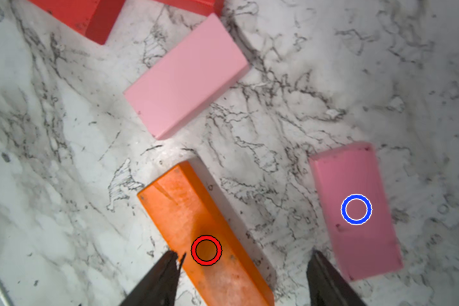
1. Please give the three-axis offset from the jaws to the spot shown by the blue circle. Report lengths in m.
right: 0.054 meters, up: 0.014 meters, forward: 0.020 meters
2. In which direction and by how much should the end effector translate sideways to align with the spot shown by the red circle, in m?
left: 0.021 meters
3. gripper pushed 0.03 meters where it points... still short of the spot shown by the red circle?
nope
